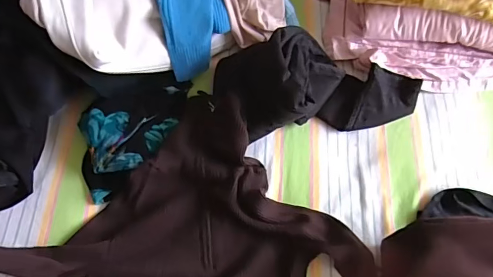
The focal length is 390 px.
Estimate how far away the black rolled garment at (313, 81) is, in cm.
74.8
